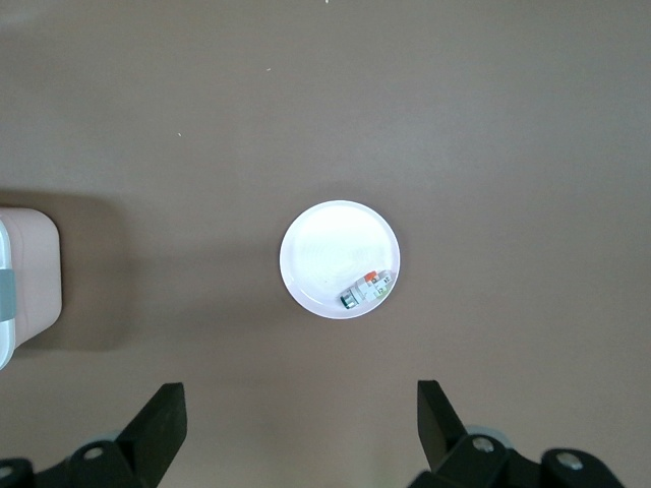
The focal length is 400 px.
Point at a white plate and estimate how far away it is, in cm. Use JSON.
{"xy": [327, 250], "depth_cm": 61.6}
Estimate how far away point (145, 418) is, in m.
0.122
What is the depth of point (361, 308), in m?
0.613
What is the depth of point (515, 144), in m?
0.591
